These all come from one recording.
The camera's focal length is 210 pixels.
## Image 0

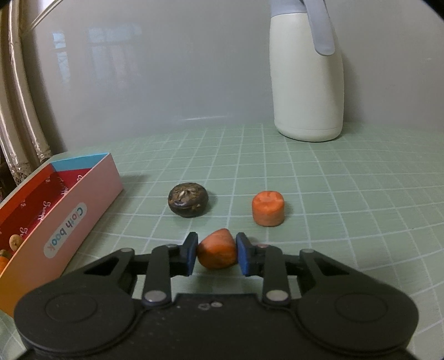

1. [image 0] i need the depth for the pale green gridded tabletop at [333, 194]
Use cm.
It's roughly 20.1 centimeters from the lens.
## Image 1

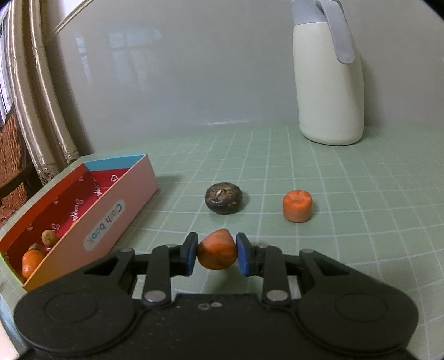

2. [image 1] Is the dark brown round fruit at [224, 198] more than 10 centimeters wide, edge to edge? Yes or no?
no
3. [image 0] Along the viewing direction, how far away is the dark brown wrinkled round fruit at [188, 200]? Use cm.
Somewhere near 20.2 centimeters.
